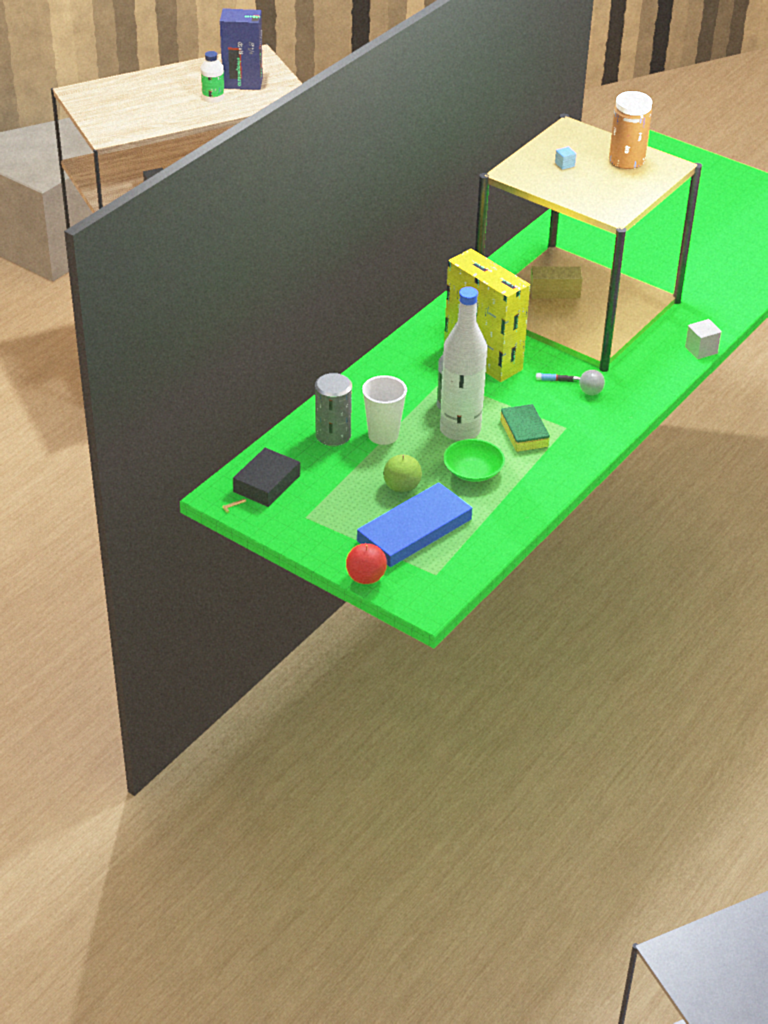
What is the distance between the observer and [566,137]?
3.542 meters

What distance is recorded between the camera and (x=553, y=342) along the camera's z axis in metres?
3.556

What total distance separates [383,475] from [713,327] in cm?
76.6

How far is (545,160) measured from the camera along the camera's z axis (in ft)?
11.407

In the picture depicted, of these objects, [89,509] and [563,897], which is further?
[89,509]

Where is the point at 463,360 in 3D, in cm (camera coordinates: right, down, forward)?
(14.0, -26.6, 322.2)

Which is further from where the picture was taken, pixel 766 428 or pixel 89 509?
pixel 766 428

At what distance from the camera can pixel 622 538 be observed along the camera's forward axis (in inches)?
178.59

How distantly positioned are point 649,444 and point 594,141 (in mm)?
1417

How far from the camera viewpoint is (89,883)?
372.6 cm

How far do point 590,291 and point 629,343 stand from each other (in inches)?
6.82

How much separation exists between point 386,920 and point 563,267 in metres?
1.353

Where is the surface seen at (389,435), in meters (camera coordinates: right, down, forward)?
(0.010, -0.138, 3.315)

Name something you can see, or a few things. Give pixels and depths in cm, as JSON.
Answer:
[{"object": "box", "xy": [492, 310], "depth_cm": 339.6}]

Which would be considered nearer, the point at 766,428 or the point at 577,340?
the point at 577,340

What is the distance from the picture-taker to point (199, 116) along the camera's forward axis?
4.419 meters

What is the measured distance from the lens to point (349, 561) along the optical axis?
3.029 metres

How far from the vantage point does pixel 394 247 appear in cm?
383.6
